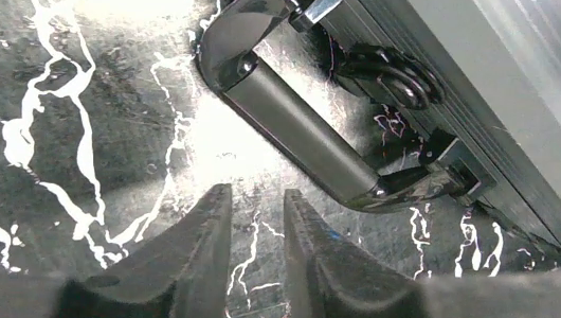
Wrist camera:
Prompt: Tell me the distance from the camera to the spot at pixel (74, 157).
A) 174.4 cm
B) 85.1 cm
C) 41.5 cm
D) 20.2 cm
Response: D

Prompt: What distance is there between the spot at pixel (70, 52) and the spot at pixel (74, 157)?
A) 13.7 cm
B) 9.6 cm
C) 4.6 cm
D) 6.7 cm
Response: C

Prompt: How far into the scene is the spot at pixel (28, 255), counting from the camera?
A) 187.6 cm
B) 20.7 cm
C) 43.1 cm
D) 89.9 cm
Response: B

